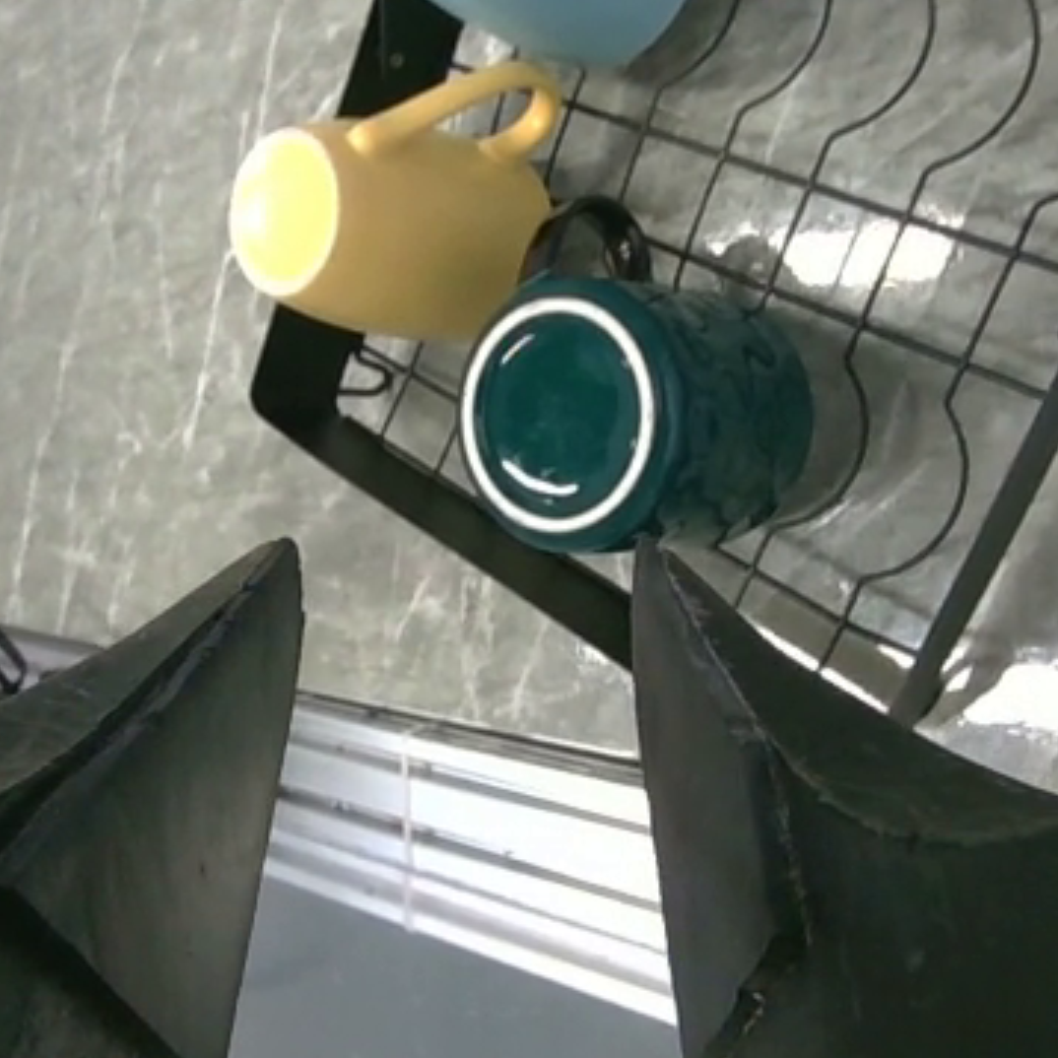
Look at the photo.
Would it be a mistake to describe the beige cup as being to the left of the teal-green mug in this photo?
No.
As the camera sees it, on which side, left or right, is the teal-green mug free to be touched without a sideways swipe also catching the beige cup?
Right.
